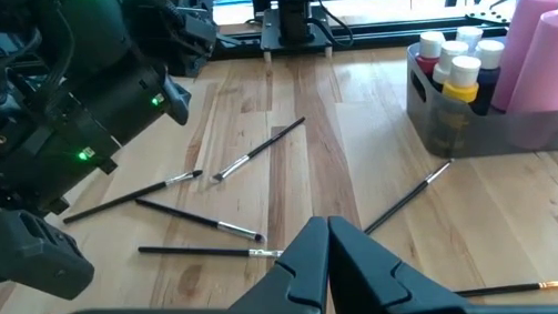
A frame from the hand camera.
- estimated depth of the surface at (520, 300): 26.1 centimetres
- the surface at (526, 40) z distance from camera: 33.8 centimetres
- the surface at (172, 284) z distance from camera: 30.5 centimetres
- closer one (the surface at (383, 131), the surface at (458, 95)): The surface at (458, 95)
- the surface at (254, 259) or the surface at (459, 152) farther away: The surface at (459, 152)
- d(the surface at (254, 259), the surface at (526, 40)): 33.2 centimetres
